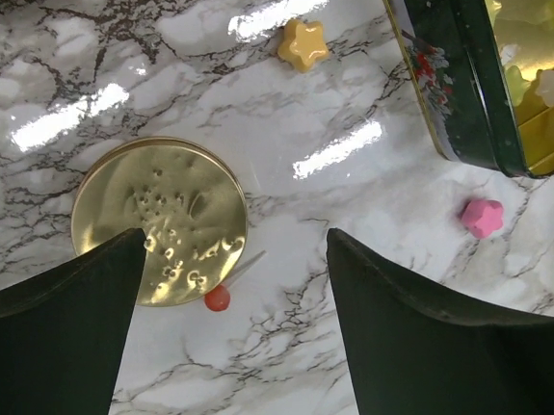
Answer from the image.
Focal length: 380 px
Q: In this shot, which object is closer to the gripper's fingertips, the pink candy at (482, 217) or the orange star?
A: orange star
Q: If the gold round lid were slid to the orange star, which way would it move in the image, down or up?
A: up
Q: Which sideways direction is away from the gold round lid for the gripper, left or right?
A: right
